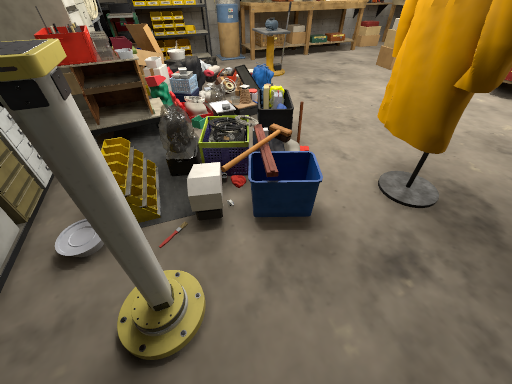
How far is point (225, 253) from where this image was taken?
4.155 feet

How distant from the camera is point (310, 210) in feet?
4.67

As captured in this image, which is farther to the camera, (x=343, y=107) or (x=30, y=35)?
(x=343, y=107)

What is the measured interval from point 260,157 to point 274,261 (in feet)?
2.13

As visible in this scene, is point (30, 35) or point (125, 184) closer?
point (125, 184)

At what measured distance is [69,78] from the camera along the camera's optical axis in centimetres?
172.9

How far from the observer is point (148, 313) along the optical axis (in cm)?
93.1

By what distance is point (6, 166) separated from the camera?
1203 millimetres

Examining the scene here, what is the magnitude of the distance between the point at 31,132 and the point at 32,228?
4.647 feet

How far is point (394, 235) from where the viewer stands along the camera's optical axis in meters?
1.35

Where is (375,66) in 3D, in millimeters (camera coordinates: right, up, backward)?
(2146, 2254, -4172)

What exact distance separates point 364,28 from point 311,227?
601.4cm

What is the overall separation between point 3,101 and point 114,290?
1.00 metres

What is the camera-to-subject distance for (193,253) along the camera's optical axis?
1268mm

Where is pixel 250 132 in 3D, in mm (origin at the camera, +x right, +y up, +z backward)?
(-55, 594, -2318)

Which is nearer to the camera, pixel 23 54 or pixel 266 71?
pixel 23 54

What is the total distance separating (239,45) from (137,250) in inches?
198.51

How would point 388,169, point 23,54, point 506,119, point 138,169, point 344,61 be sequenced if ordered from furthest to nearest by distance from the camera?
1. point 344,61
2. point 506,119
3. point 388,169
4. point 138,169
5. point 23,54

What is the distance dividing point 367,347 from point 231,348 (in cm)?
54.6

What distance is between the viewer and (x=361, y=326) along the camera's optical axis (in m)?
0.99

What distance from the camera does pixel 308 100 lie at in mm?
2956

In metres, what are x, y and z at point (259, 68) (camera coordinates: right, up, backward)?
(0.045, 1.596, -3.001)

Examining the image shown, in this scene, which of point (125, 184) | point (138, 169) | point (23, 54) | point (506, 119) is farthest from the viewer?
point (506, 119)
